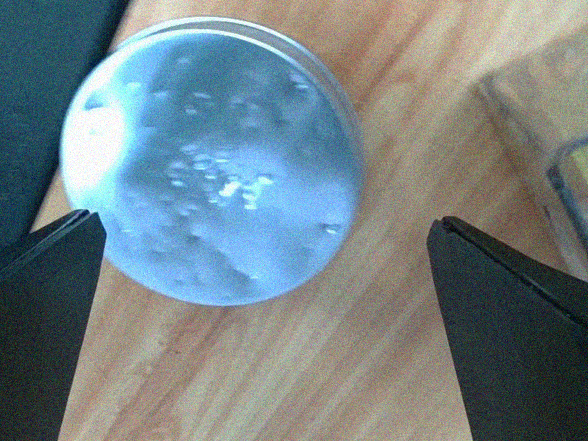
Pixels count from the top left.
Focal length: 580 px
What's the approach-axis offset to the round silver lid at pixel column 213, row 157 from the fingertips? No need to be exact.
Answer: Approximately 20 millimeters.
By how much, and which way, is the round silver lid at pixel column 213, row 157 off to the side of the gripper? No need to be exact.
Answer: 14 millimeters left.
